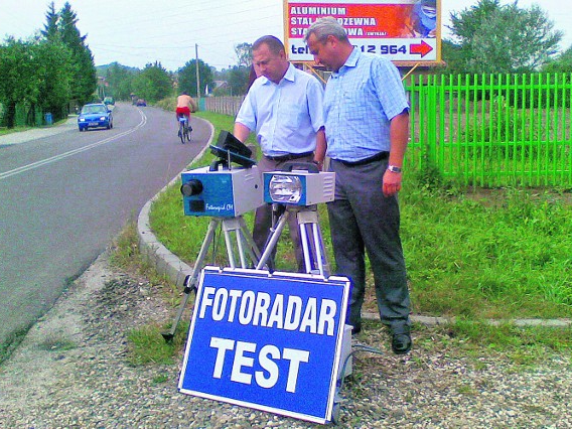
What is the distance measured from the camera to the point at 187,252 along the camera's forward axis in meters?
5.98

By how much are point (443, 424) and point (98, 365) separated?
6.57 ft

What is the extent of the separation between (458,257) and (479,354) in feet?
5.60

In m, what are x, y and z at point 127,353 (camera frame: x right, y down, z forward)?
(-0.95, 0.84, 4.14)

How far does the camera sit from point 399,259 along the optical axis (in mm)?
4034

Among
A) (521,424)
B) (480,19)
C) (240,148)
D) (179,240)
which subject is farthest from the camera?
(480,19)

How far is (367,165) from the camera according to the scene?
3942 mm

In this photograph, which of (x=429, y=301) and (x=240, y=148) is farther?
(x=429, y=301)

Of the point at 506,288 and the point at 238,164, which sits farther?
the point at 506,288

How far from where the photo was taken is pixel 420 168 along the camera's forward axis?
8847mm

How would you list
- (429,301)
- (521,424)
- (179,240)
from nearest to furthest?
(521,424) < (429,301) < (179,240)

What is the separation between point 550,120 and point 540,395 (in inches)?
254

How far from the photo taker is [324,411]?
3.05 metres

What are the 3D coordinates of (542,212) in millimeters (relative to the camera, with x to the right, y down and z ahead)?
(2581, -15, 6903)

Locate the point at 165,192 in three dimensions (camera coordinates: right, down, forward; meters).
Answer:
(-1.63, -0.29, 9.35)

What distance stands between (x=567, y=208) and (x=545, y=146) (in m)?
2.01

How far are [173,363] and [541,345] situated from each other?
213 cm

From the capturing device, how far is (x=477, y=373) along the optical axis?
368 centimetres

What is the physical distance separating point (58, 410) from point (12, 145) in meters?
23.1

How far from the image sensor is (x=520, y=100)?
9.00m

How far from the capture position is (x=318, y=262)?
358 centimetres

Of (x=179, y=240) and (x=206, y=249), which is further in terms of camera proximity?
(x=179, y=240)

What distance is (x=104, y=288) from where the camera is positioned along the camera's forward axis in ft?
18.4
